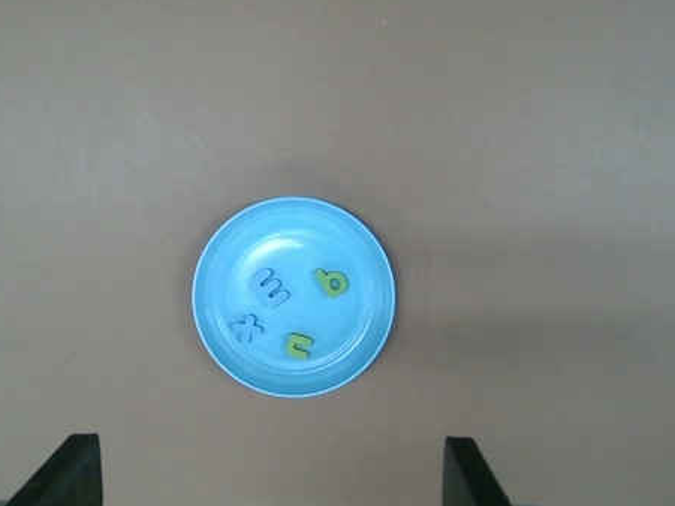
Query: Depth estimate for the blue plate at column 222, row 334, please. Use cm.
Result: About 58.6cm.
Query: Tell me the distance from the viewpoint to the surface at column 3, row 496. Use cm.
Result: About 60.2cm.
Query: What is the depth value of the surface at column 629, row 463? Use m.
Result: About 0.629m.
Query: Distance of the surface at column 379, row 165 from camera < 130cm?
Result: Yes.
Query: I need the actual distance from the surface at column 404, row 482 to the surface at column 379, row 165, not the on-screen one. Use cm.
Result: About 33.5cm.
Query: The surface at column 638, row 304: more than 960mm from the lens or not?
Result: No.
